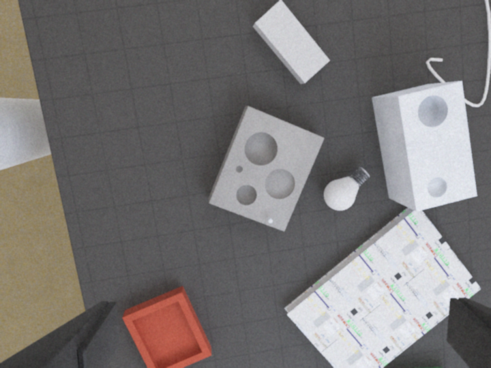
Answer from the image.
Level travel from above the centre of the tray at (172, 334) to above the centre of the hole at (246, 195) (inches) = 7
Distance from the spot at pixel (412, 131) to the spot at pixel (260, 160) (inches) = 6
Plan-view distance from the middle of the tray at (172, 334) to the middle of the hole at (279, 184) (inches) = 8
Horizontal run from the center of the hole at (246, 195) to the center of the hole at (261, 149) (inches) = 2
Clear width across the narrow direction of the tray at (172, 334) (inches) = 2
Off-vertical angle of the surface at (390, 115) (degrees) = 0
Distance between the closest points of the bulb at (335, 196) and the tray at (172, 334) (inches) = 7
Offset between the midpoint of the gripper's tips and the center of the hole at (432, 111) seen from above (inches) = 8
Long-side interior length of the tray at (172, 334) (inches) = 3
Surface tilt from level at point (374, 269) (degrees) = 0
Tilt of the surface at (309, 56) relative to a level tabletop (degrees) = 0
